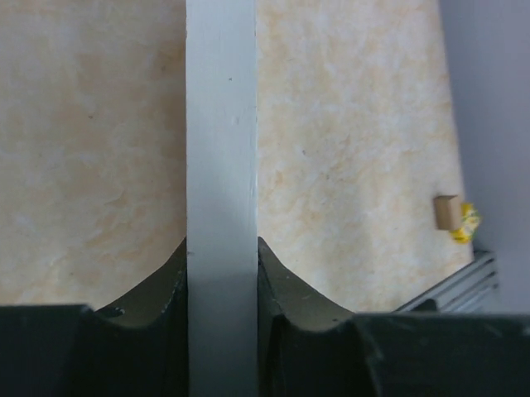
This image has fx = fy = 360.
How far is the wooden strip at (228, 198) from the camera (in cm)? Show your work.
True size ≈ 1.9 cm
Opposite edges: (187, 198), (256, 198)
Size in pixels = 256 − 187 = 69 px
Depth = focal length × true size / size in pixels = 360 × 1.9 / 69 = 9.9 cm
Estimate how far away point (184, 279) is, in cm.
10.2
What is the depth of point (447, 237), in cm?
67.3
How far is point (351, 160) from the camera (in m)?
0.553
